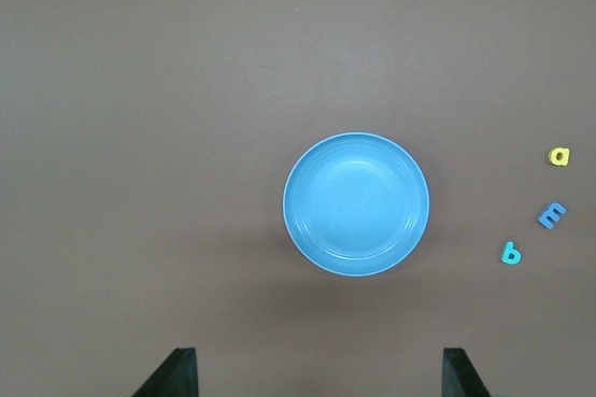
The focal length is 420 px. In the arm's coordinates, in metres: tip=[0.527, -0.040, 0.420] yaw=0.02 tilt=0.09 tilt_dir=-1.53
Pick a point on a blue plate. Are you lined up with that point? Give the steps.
Blue plate: pixel (357, 199)
Going straight down, the gripper lands at: (339, 191)
Offset right in the picture ≈ 0.025 m
Offset up in the picture ≈ -0.012 m
Picture right, in the arm's axes = (cos(yaw), sin(yaw)) = (cos(0.02), sin(0.02)) = (1.000, 0.020)
Picture up, in the arm's axes = (-sin(yaw), cos(yaw)) = (-0.020, 1.000)
Move = offset right * picture right + offset up * picture up = 0.025 * (1.000, 0.020) + (-0.012) * (-0.020, 1.000) = (0.025, -0.011) m
Goal = tip + move = (0.527, -0.040) + (0.025, -0.011) = (0.552, -0.051) m
Length of the move = sqrt(0.025^2 + (-0.011)^2) = 0.027 m
Lined up (within 0.02 m)? 0.027 >= 0.02, so no
